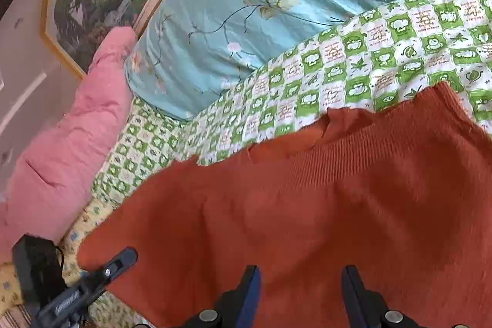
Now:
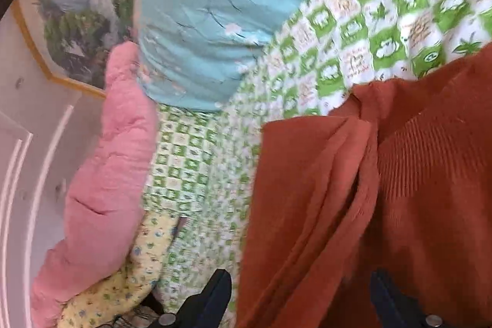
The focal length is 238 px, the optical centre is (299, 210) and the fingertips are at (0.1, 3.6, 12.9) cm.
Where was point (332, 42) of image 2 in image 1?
[316, 78]
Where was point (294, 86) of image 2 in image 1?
[274, 105]
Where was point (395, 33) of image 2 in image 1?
[366, 80]
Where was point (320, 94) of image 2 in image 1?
[297, 114]
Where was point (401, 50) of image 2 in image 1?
[368, 92]
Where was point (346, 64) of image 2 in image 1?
[323, 95]
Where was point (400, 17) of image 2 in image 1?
[373, 70]
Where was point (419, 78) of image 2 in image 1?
[376, 112]
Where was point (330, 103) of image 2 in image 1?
[304, 121]
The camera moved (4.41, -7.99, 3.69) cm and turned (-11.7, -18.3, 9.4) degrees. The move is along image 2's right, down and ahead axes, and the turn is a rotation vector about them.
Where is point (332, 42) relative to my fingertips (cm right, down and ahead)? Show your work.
Same point in image 1: (316, 78)
Lens distortion: too large to triangulate
Estimated depth ≈ 23.2 cm
Right of the camera ≈ 4.0 cm
Down from the camera ≈ -20.2 cm
Offset = (right, down, depth) - fingertips = (4.0, -20.2, 23.2) - (0.1, 3.6, 12.9) = (3.9, -23.8, 10.3) cm
Is that point where the fingertips would close? no
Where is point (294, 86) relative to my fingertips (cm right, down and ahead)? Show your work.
Same point in image 1: (274, 105)
Lens distortion: too large to triangulate
Estimated depth ≈ 29.8 cm
Right of the camera ≈ -0.8 cm
Down from the camera ≈ -17.2 cm
Offset = (right, down, depth) - fingertips = (-0.8, -17.2, 29.8) - (0.1, 3.6, 12.9) = (-0.9, -20.8, 16.9) cm
Is that point where the fingertips would close? no
